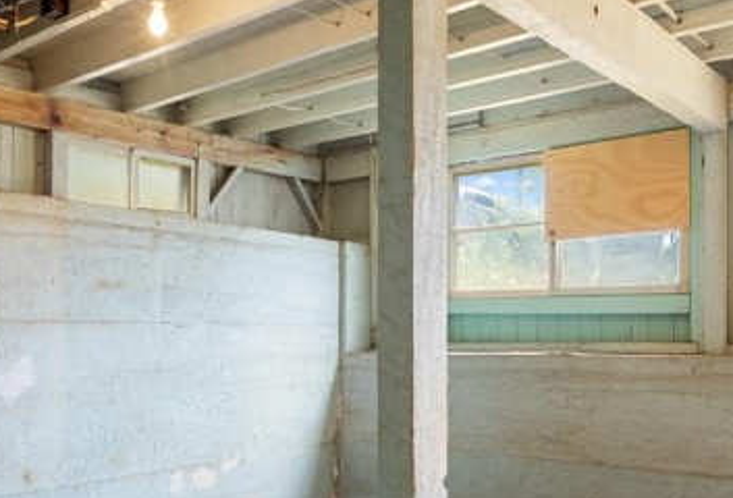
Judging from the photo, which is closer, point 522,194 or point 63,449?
point 63,449

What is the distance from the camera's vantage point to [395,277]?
2.03m

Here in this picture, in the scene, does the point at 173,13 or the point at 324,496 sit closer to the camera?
the point at 173,13

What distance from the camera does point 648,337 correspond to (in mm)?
4404

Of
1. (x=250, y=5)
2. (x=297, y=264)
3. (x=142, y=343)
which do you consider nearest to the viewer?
(x=250, y=5)

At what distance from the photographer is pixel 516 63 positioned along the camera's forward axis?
3917mm

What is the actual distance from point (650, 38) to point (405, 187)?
1842mm

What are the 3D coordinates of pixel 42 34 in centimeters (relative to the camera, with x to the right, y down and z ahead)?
(-129, -84, 320)

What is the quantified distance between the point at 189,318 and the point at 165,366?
0.31 m

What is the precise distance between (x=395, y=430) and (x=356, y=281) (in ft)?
11.2

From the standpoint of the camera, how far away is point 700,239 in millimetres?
4246

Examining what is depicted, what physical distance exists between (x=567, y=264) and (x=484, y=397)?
93 centimetres

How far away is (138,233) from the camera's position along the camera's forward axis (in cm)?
405

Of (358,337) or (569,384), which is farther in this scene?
(358,337)

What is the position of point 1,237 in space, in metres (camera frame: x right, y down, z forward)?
(-1.61, -0.04, 3.46)

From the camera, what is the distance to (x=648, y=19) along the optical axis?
11.0 ft

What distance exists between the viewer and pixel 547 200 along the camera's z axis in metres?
4.75

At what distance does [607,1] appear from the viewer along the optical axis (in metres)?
3.02

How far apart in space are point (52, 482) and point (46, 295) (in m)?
0.87

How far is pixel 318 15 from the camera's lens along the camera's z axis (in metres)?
3.53

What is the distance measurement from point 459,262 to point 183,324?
6.14ft

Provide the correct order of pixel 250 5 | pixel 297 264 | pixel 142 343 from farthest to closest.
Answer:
pixel 297 264
pixel 142 343
pixel 250 5

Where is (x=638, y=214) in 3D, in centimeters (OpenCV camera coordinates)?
(146, -17, 443)
